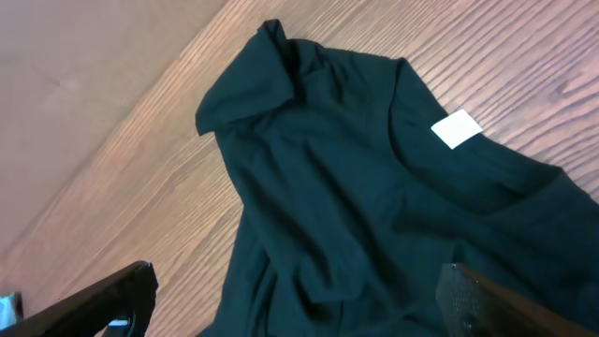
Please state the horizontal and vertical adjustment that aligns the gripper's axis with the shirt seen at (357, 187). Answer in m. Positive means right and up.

(+0.062, -0.082)

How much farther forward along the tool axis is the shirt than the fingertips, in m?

0.212

